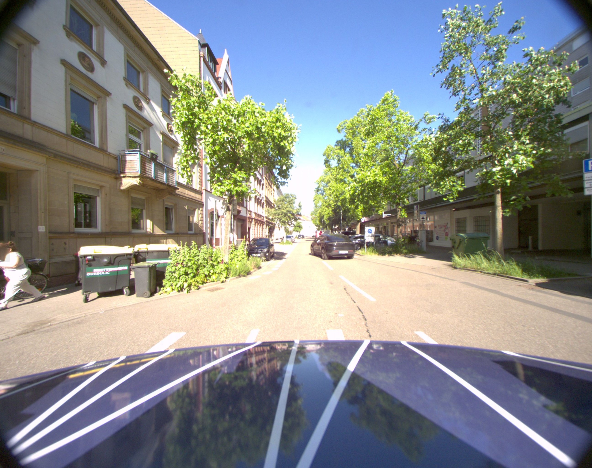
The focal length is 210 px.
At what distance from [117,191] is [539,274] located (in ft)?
54.4

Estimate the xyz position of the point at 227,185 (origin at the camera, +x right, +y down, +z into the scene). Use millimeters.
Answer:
(-2744, -1993, 8184)

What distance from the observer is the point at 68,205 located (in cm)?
688

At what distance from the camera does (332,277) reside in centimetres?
814

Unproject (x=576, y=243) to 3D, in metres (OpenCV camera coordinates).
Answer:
(18.89, 0.48, 14.04)

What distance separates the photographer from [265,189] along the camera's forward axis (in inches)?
1593

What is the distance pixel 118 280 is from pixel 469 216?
22.3 meters

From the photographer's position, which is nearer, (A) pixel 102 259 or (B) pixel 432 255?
(A) pixel 102 259

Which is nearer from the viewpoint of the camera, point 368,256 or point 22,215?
point 22,215

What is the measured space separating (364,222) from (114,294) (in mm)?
38829

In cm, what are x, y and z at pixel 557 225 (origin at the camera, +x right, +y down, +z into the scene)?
(1761, -71, 1407)

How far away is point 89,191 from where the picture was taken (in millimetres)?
7711

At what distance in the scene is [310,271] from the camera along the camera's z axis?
9695 millimetres

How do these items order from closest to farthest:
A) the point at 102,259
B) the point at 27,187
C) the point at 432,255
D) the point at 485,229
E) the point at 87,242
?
the point at 102,259
the point at 27,187
the point at 87,242
the point at 432,255
the point at 485,229

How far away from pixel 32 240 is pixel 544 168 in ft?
56.0

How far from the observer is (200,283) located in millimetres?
6591

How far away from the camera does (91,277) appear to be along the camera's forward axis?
5.11 meters

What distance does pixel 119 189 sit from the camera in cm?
859

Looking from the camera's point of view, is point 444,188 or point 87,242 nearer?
point 87,242

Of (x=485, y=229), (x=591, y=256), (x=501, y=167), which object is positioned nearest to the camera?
(x=501, y=167)

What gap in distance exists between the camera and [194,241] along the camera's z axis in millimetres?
14703

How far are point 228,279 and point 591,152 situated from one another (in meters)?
17.3

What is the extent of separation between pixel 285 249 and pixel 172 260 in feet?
57.0
